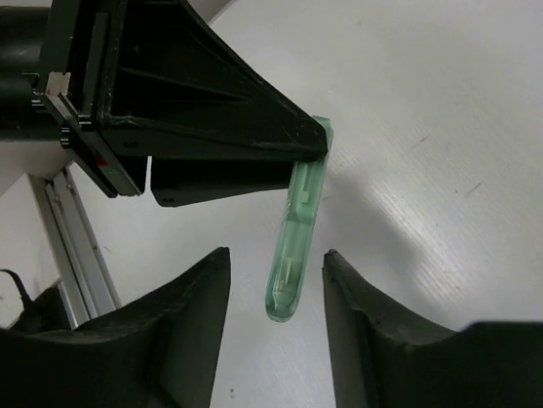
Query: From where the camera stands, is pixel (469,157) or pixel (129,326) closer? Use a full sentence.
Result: Of pixel (469,157) and pixel (129,326), the lower depth value goes to pixel (129,326).
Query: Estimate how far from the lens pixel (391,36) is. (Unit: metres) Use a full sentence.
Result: By my estimate, pixel (391,36) is 0.387 m from the camera.
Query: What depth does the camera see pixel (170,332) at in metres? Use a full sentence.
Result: Measured from the camera, pixel (170,332) is 0.075 m away.
